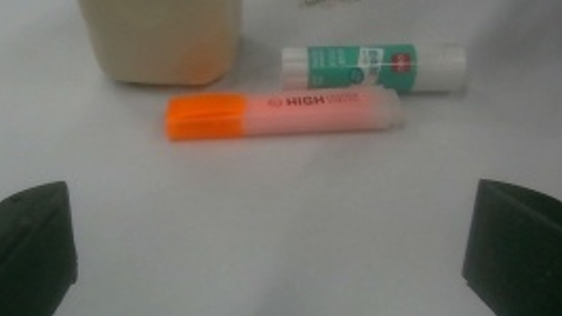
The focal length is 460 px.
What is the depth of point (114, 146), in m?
0.239
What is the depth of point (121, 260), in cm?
19.1
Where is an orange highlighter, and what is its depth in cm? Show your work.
Location: (205, 114)
Edges: (166, 118), (399, 106)
Span in the image = sqrt((399 - 166)**2 + (118 - 106)**2) = 233 px
True span ~ 11.8 cm
Depth = focal length * true span / span in the image = 460 * 11.8 / 233 = 23.3 cm
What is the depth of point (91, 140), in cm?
24.4
